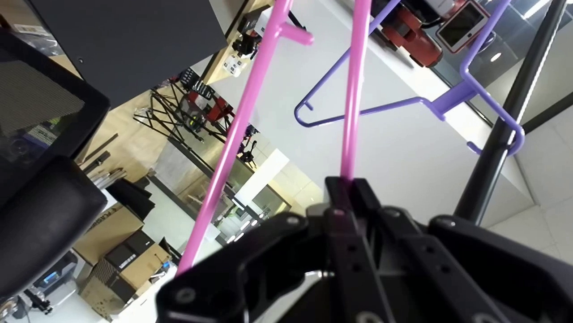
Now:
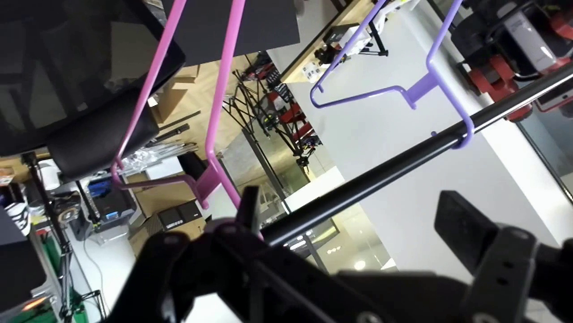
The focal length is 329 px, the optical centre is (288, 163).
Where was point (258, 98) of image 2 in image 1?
[177, 103]
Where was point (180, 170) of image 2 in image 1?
[114, 202]
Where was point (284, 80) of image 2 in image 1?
[206, 81]
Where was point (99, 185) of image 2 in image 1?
hidden
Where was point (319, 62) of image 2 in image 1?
[238, 53]
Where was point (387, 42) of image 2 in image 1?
[302, 18]
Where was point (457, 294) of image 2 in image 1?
on the gripper
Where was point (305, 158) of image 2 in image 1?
[248, 153]
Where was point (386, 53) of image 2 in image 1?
[304, 30]
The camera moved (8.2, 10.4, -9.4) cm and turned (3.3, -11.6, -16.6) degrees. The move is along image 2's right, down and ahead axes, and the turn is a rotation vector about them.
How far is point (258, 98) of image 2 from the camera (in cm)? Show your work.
Same point in image 1: (177, 103)
Lens distortion: small
Corrected for the turn = (177, 103) rotated by (-3.3, 11.6, 16.6) degrees = (265, 106)
Shift in y = 106 − 98 = 8 px, too small to triangulate
Estimated depth ≈ 366.2 cm
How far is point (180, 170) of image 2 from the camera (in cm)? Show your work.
Same point in image 1: (114, 202)
Lens distortion: small
Corrected for the turn = (114, 202) rotated by (-3.3, 11.6, 16.6) degrees = (185, 179)
Shift in y = 179 − 170 = 9 px, too small to triangulate
Estimated depth ≈ 418.5 cm
